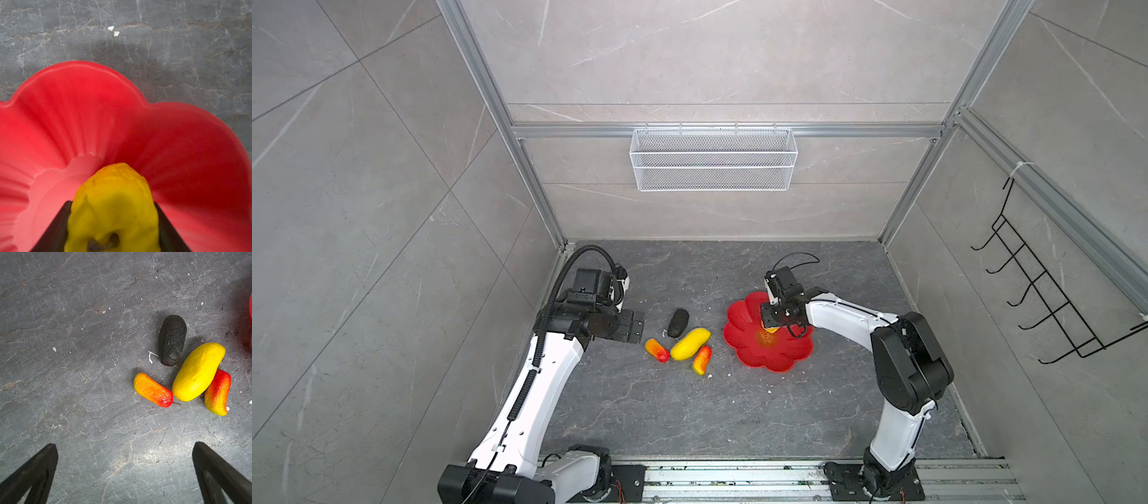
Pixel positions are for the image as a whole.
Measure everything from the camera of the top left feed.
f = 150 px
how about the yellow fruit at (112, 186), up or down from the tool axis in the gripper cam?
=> up
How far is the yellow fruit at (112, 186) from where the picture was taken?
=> 75 mm
